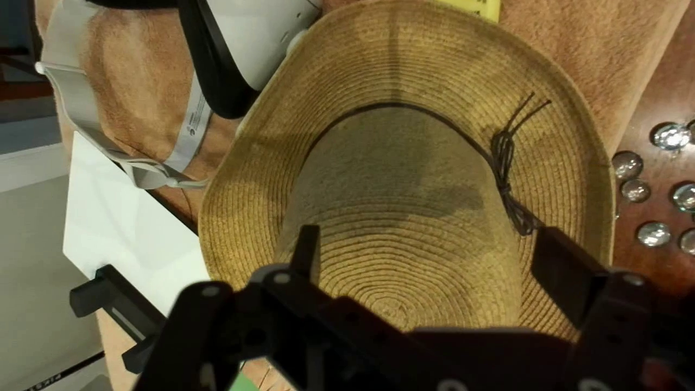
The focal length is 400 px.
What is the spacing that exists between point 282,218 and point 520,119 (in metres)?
0.200

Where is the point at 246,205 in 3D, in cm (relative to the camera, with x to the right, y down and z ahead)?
(-8.6, 0.8, 33.1)

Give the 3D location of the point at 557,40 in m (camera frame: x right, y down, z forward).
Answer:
(0.140, -0.106, 0.270)

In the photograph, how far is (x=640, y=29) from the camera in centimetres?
25.4

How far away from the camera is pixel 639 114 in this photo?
279 millimetres

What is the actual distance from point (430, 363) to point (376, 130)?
0.193 meters

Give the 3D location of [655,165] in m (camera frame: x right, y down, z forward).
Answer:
(0.219, -0.022, 0.286)

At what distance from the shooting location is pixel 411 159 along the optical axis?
0.750 feet

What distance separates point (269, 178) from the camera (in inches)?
12.92

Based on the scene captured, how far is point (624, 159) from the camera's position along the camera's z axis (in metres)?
0.291

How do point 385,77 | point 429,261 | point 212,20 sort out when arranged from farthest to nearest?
point 385,77 > point 212,20 > point 429,261

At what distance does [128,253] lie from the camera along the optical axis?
457mm

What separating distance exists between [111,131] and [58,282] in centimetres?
137.1

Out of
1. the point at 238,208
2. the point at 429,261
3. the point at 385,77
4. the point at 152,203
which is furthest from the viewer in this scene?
the point at 152,203

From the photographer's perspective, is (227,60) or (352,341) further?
(227,60)

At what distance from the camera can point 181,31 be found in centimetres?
36.5

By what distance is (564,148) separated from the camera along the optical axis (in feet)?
0.927

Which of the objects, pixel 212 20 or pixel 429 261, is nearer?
pixel 429 261

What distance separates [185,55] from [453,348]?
37.1 centimetres

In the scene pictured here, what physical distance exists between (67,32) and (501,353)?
45.5 centimetres

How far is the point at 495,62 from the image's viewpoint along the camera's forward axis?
275mm

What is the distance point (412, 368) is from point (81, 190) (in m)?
0.507
